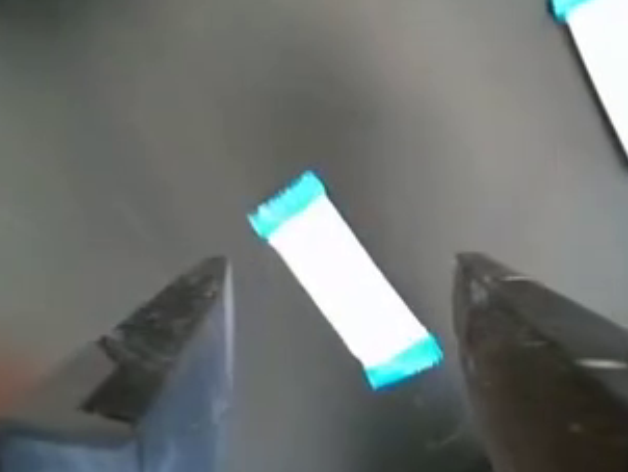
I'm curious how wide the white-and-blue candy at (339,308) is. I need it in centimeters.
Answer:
3.0 cm
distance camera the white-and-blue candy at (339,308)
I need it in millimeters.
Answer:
286 mm
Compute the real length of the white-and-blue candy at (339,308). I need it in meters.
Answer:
0.097 m
